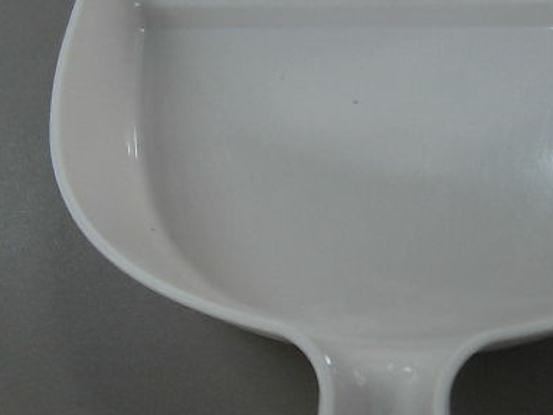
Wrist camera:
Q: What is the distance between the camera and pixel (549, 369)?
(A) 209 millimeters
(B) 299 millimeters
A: A
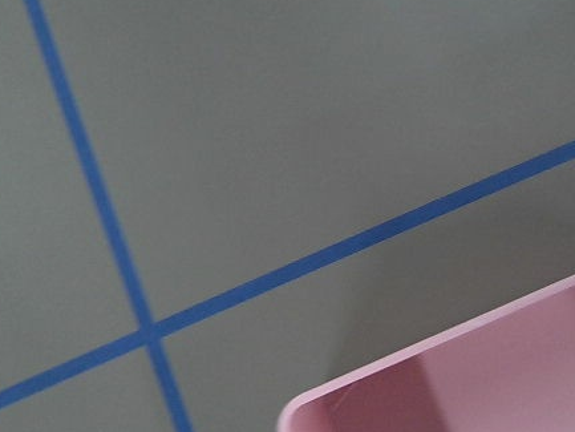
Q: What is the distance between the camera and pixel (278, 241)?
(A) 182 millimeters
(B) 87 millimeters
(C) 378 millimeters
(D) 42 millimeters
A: C
